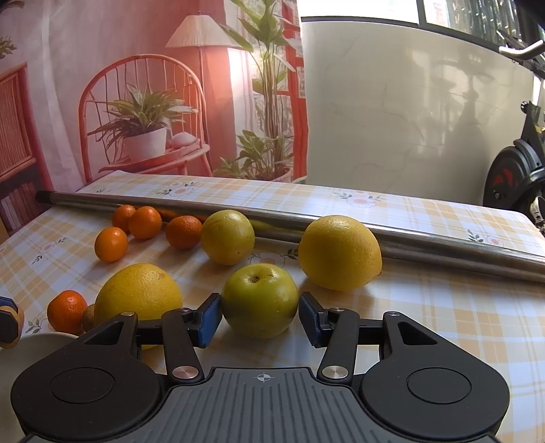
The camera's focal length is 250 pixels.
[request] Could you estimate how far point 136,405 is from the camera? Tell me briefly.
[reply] About 4.2 cm.
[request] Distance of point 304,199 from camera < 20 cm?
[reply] nope
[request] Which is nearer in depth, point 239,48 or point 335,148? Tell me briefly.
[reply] Point 239,48, it seems.
